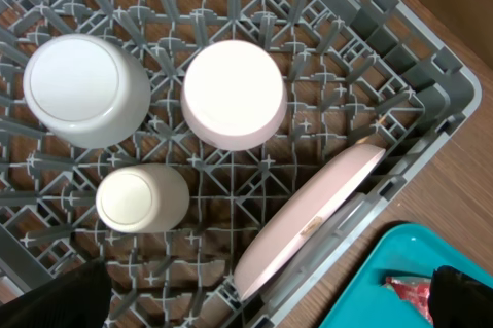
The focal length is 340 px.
Q: What would it take, sideways and vertically, for the arm to point at the white cup @ (86, 81)? No need to be exact. Say it as you would aloud.
A: seventeen centimetres left / zero centimetres up
Q: The white cup @ (86, 81) — how far ahead of the fingertips along the approach axis? No need to be exact. Say it as you would aloud.
A: twenty-four centimetres
